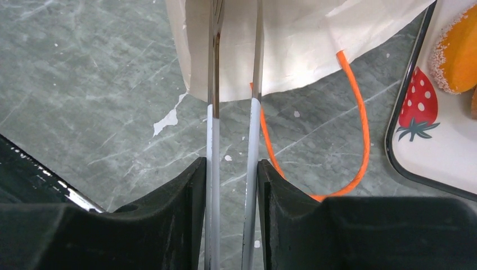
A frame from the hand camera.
**Quick one, camera's view: which side of the orange loaf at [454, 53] is farther from the gripper, left or right?**
right

**Suppose you trimmed away the left half of the picture. Would most of the orange loaf remain?**
yes

